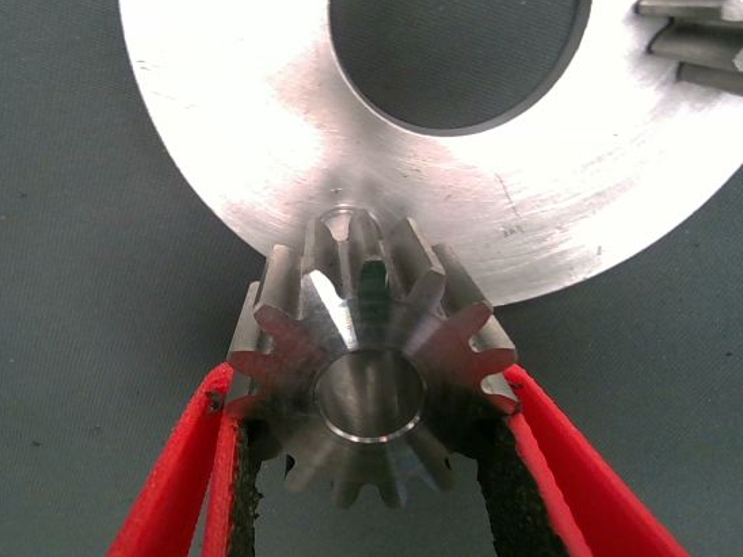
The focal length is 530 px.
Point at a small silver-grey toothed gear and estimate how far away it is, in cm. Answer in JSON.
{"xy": [370, 353], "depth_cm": 7.3}
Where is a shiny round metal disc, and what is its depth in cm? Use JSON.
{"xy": [548, 194], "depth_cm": 11.7}
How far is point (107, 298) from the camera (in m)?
0.144
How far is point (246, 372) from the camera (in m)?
0.075
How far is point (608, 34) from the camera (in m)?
0.104
